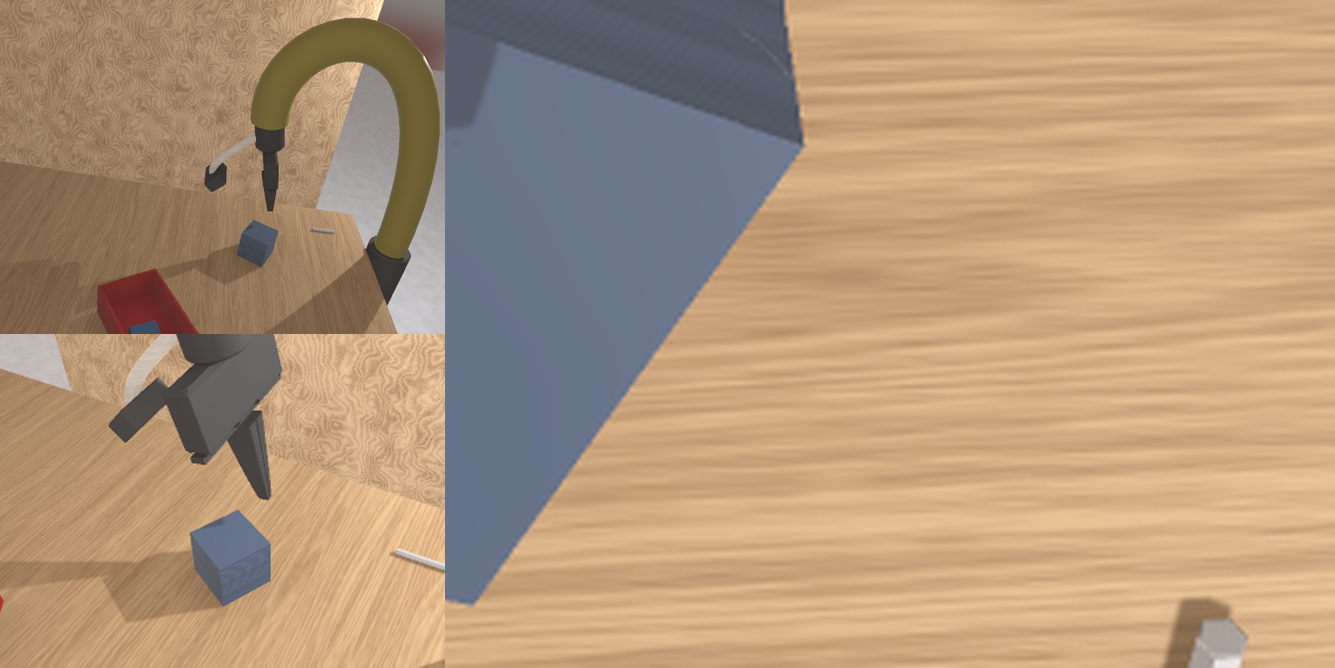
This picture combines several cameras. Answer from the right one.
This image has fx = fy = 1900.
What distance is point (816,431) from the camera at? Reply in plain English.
From the lens, point (816,431) is about 9.2 inches away.
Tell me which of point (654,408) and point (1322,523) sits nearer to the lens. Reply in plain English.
Comparing how far point (654,408) and point (1322,523) are from the camera, the nearer is point (654,408).
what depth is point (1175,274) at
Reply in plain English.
By my estimate, point (1175,274) is 8.7 inches from the camera.
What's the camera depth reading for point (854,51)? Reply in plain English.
The camera's distance to point (854,51) comes out to 7.4 inches.
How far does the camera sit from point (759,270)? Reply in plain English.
The z-distance from the camera to point (759,270) is 8.3 inches.
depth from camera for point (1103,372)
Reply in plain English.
Point (1103,372) lies at roughly 9.1 inches from the camera.
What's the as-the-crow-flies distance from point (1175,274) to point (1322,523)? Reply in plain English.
A string stretched from point (1175,274) to point (1322,523) would measure 2.3 inches.
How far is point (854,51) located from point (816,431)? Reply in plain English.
The Euclidean distance from point (854,51) to point (816,431) measures 2.4 inches.
